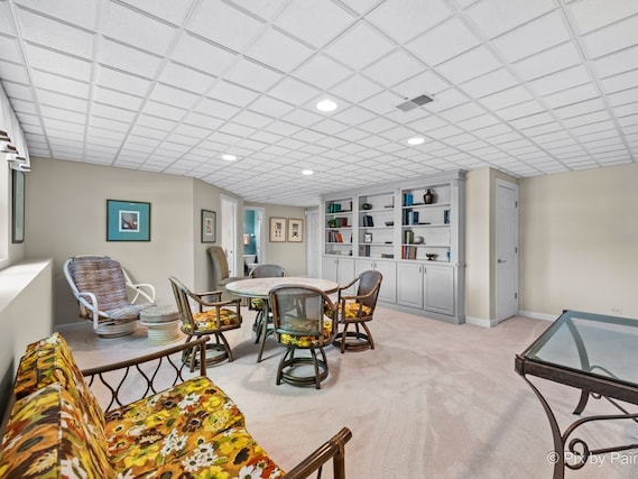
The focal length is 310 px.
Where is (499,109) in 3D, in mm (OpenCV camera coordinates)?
(1447, -1044, 2477)

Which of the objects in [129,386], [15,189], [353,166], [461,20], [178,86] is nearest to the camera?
[461,20]

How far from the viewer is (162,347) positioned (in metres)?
3.53

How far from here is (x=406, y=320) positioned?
15.7 feet

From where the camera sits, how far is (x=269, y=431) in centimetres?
198

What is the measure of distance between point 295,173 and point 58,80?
3.15 m

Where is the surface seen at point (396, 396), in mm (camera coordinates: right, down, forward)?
(610, 1243, 2439)

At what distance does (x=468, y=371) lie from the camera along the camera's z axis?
9.53ft

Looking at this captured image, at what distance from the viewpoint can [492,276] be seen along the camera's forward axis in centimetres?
456

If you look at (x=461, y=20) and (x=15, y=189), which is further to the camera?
(x=15, y=189)

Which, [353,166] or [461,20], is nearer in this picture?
[461,20]

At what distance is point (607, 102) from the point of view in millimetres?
2348

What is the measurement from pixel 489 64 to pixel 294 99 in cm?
130

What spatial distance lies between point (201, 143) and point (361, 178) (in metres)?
2.78

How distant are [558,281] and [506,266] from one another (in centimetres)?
79

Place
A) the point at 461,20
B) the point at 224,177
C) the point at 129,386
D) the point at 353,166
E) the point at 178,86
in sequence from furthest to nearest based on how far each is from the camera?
the point at 224,177
the point at 353,166
the point at 129,386
the point at 178,86
the point at 461,20

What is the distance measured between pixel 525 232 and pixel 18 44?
6154 millimetres

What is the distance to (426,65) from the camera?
1875 mm

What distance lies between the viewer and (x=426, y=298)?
16.4 feet

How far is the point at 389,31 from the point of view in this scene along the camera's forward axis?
158cm

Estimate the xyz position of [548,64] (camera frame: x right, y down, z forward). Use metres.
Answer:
(1.38, -1.05, 1.86)

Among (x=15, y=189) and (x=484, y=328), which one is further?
(x=484, y=328)

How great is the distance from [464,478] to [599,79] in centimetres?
256
